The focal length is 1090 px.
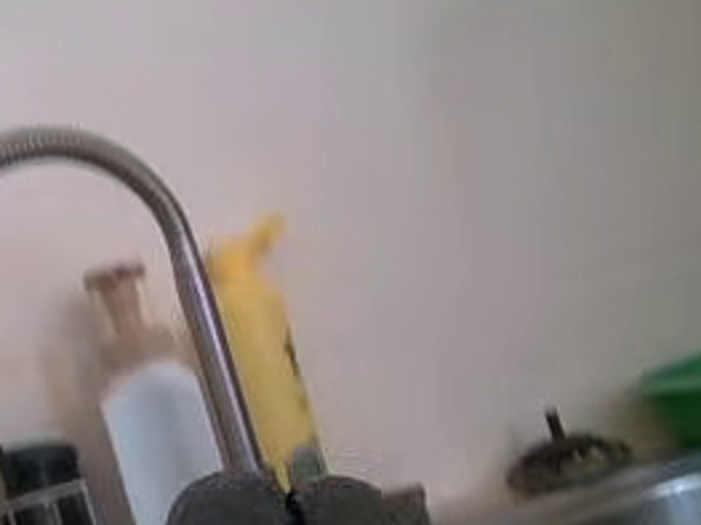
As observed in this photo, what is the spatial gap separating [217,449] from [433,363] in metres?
0.175

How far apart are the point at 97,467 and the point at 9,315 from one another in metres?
0.099

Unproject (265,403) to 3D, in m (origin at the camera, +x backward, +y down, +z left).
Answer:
(-0.585, 0.077, 0.047)

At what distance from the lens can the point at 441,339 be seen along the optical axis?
2.210 feet

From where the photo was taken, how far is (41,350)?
58.9cm

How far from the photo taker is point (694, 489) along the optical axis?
0.587 metres

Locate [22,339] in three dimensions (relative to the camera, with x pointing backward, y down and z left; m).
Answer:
(-0.587, 0.043, 0.182)

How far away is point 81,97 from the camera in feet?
2.043

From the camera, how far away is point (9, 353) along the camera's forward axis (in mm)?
583

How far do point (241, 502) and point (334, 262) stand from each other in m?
0.573

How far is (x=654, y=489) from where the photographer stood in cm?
58.9

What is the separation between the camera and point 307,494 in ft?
0.281

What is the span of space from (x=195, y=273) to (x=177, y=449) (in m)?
0.099

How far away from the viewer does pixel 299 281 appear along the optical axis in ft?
2.114

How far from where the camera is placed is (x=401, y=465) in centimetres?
65.1

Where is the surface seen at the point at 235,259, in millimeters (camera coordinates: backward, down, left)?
(-606, -1, 65)
